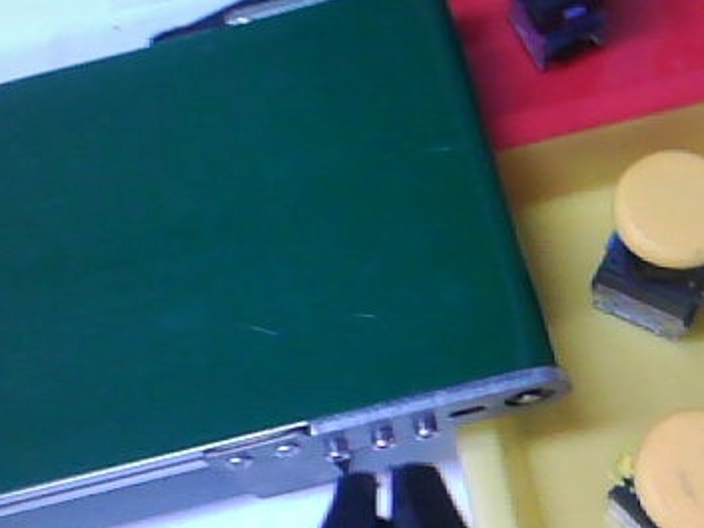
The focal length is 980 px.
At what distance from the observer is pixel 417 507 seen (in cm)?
10.0

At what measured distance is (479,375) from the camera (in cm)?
29.4

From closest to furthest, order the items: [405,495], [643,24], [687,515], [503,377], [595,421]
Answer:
1. [405,495]
2. [687,515]
3. [503,377]
4. [595,421]
5. [643,24]

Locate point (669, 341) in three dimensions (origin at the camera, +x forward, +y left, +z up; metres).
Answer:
(0.356, -0.116, -0.029)

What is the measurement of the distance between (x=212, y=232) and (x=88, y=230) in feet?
0.14

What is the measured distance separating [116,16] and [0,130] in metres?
0.12

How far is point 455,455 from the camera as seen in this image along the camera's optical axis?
1.171 ft

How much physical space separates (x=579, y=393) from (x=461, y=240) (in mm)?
85

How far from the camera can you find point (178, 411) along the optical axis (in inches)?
12.02

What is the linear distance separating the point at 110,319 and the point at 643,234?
0.557 ft

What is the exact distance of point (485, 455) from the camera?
1.063 feet

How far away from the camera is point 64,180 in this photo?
1.122 feet

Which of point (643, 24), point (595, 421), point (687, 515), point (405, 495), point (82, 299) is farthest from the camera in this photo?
point (643, 24)

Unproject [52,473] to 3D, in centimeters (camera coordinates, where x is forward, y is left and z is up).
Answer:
(30.4, 9.1, -6.4)

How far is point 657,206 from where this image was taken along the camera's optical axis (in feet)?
0.97

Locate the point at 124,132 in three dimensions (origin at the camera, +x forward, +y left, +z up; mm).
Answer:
(346, 79, 46)

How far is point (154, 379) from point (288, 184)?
77 millimetres

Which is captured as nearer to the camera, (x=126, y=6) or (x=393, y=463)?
(x=393, y=463)

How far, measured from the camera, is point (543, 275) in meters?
0.37

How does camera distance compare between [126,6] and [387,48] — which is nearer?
[387,48]

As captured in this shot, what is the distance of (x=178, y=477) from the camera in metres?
0.31

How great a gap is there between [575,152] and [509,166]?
0.083 ft

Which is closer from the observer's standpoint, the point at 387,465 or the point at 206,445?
the point at 206,445
